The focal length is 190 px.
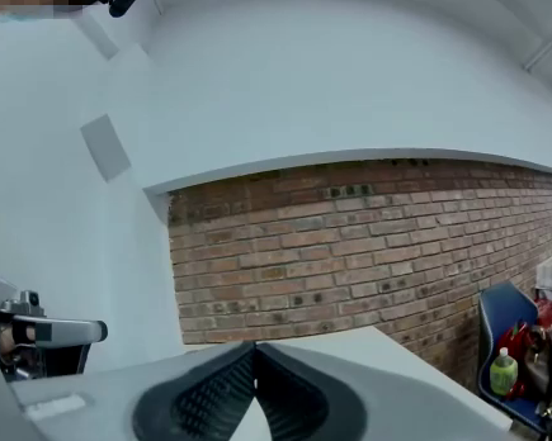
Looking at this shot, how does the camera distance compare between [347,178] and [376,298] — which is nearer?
[376,298]

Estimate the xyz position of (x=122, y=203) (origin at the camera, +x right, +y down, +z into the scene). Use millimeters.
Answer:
(-573, -83, 600)

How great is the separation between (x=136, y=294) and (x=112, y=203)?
0.373 metres

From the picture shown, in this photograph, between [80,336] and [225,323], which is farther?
[225,323]

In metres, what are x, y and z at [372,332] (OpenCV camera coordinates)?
(0.376, 0.408, 0.621)

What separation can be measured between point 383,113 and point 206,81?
787 mm

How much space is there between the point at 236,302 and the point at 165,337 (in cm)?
32.2

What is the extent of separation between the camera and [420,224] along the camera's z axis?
789mm

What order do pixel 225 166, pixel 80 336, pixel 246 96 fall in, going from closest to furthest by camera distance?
pixel 80 336 < pixel 225 166 < pixel 246 96

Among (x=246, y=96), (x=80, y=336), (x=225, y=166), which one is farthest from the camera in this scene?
(x=246, y=96)

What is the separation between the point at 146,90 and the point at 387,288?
146.9cm

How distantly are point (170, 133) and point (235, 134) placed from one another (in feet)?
0.928

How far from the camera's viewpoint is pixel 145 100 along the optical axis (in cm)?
76.9

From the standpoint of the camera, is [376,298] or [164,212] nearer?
[376,298]

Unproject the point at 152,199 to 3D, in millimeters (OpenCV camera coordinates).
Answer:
(-521, -104, 730)

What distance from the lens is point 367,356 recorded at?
46.0cm

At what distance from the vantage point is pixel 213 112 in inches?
29.02

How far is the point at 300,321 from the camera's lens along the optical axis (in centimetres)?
69.6

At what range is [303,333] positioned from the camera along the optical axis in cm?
68.3

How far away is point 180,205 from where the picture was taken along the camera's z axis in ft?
2.673

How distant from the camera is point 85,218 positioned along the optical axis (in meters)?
0.503

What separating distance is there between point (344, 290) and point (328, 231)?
24.9cm

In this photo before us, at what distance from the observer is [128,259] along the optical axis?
0.549m
